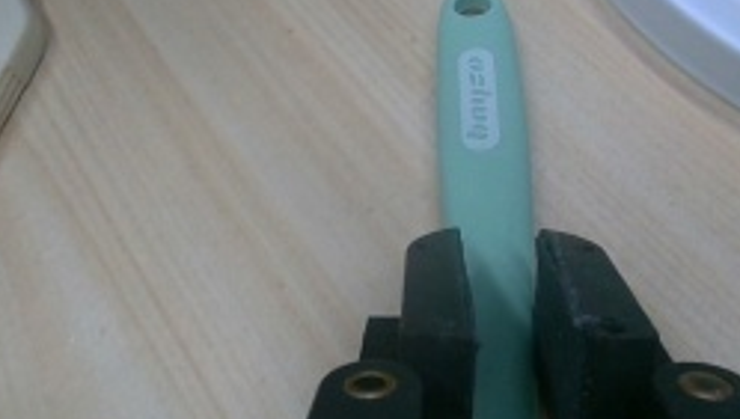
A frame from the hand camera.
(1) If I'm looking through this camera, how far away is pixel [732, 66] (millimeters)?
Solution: 119 millimeters.
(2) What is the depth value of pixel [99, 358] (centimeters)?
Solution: 12 centimeters.
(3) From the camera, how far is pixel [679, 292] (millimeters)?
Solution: 109 millimeters.
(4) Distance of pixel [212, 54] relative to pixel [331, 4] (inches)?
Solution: 1 inch.
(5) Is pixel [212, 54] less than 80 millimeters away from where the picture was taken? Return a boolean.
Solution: False
